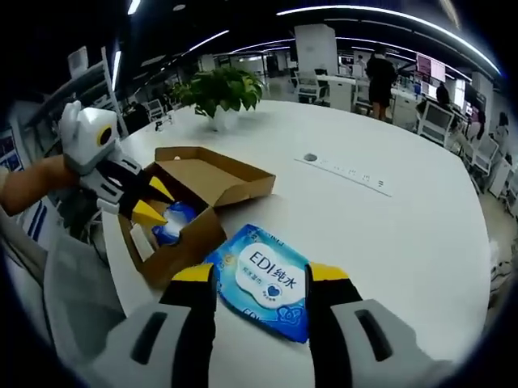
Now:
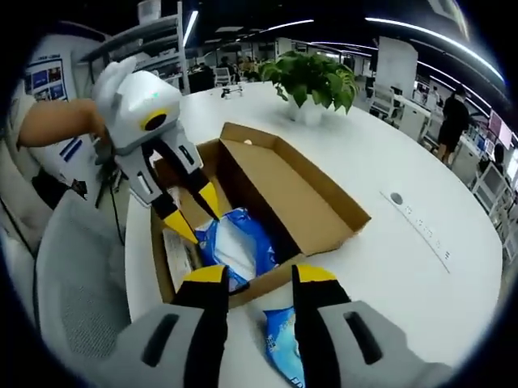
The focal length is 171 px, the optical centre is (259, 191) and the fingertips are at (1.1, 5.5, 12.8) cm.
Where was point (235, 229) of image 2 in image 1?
[177, 216]
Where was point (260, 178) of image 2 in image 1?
[189, 179]
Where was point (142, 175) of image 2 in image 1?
[104, 185]
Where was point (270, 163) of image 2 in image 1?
[198, 168]
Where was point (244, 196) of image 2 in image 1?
[180, 195]
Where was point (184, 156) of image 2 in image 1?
[128, 165]
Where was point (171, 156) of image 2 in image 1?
[120, 168]
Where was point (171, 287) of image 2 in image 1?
[140, 260]
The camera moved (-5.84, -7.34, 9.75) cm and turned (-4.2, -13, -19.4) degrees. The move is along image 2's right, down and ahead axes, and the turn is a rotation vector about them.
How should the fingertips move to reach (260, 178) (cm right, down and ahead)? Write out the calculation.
Match in image 1: (189, 179)
Lens distortion: too large to triangulate
Estimated depth ≈ 26.4 cm
Right of the camera = (x - centre x) × depth / focal length = (260 - 259) × 26.4 / 171 = 0.2 cm
Down from the camera = (y - centre y) × depth / focal length = (178 - 191) × 26.4 / 171 = -2.0 cm
Offset = (right, down, depth) - fingertips = (0.2, -2.0, 26.4) - (1.1, 5.5, 12.8) = (-0.9, -7.5, 13.6) cm
Is that point where the fingertips would close? no
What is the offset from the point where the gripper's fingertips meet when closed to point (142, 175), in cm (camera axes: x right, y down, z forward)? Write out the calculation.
Match in image 1: (104, 185)
Lens distortion: too large to triangulate
Estimated depth ≈ 14.6 cm
Right of the camera ≈ -12.2 cm
Down from the camera ≈ -1.7 cm
Offset = (right, down, depth) - fingertips = (-12.2, -1.7, 14.6) - (1.1, 5.5, 12.8) = (-13.3, -7.2, 1.8) cm
Is that point where the fingertips would close? no
